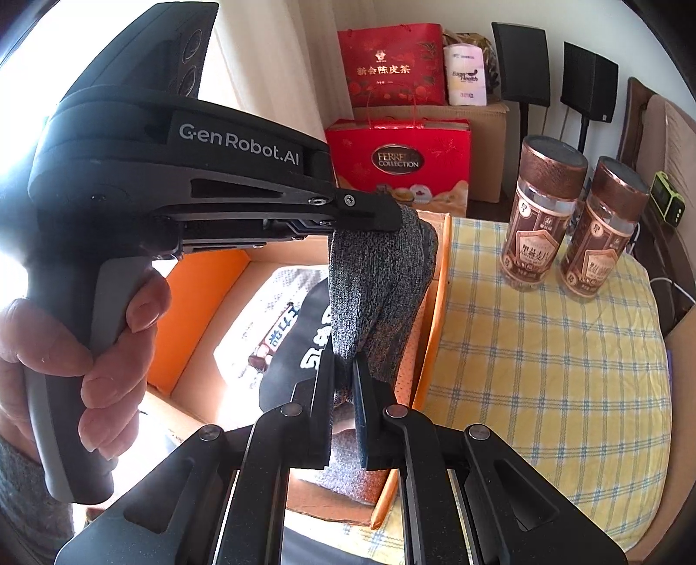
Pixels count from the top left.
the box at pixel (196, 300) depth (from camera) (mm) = 314
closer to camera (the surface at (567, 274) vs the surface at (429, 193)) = surface at (567, 274)
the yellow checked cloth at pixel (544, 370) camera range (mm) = 197
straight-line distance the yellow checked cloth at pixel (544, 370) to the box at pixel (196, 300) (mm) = 409
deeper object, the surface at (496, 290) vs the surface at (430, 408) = surface at (496, 290)
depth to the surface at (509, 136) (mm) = 634
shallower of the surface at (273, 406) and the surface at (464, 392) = surface at (273, 406)
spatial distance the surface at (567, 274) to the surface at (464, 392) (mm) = 184
